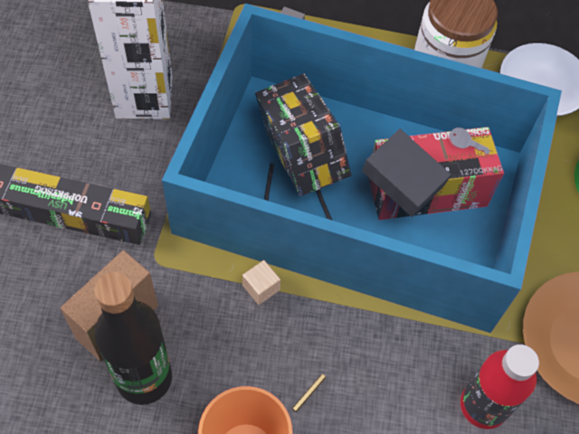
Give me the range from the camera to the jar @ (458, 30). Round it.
Approx. 99 centimeters

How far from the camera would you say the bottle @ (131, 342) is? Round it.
Approx. 75 centimeters

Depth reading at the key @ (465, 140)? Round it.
Approx. 95 centimeters

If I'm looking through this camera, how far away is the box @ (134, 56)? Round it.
Approx. 95 centimeters

